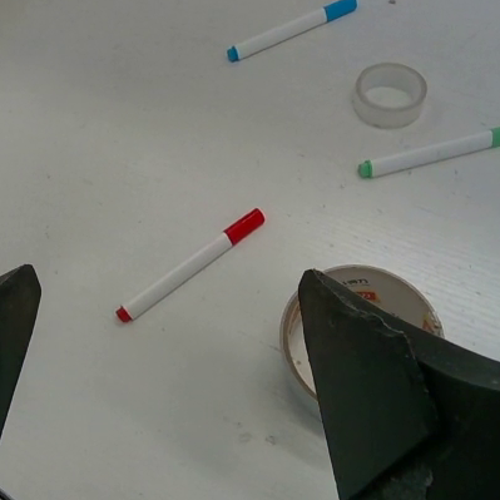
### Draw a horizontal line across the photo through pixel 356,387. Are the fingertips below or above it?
above

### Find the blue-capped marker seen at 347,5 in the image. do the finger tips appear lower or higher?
lower

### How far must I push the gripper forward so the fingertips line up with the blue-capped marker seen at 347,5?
13.5 inches

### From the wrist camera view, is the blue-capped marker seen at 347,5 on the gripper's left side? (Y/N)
N

